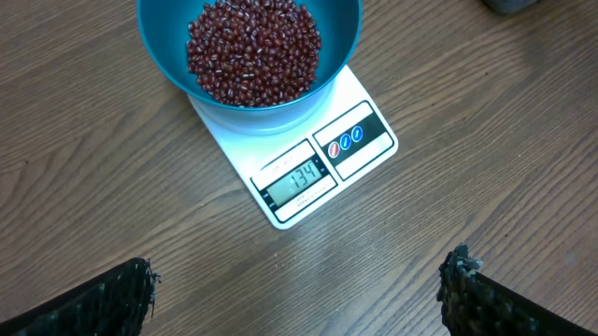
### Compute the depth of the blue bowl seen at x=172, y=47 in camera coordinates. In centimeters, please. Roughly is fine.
25 cm

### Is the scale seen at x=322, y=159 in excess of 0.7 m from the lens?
nope

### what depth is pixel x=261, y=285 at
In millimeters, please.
291 mm

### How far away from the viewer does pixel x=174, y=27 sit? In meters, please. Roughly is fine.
0.26 m

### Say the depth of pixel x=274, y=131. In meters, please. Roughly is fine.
0.28 m

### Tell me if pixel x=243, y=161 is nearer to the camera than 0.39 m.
yep

